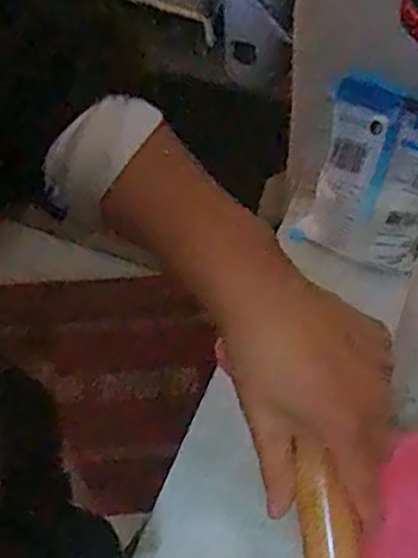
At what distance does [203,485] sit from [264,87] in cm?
30.1

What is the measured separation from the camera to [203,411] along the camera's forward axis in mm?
500

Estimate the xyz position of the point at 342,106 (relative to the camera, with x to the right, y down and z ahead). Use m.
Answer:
(0.097, -0.124, 0.521)

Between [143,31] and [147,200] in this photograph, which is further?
[143,31]

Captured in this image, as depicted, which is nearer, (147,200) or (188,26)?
(147,200)

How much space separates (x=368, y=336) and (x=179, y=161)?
119 mm

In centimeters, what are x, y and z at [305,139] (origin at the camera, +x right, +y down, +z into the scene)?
(7.5, -10.8, 55.5)

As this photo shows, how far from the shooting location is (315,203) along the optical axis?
56.8 centimetres

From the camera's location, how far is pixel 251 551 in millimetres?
475

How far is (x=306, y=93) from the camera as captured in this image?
0.535m

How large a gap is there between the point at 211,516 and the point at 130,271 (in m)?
0.213

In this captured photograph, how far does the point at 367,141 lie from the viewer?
518 mm

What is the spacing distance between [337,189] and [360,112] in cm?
6.2

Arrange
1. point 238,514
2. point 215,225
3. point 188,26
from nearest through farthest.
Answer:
point 215,225
point 238,514
point 188,26

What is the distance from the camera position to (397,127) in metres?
0.495

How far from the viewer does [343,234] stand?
0.570m

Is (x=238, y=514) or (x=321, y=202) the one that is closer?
(x=238, y=514)

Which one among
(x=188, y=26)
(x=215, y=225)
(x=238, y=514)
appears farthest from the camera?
(x=188, y=26)

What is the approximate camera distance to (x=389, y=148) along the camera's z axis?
508 millimetres

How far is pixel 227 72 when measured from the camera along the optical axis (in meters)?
0.565

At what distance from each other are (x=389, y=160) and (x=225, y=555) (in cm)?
30.3

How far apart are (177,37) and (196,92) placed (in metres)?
0.044

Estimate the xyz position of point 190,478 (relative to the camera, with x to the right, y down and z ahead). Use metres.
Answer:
(-0.013, 0.141, 0.493)
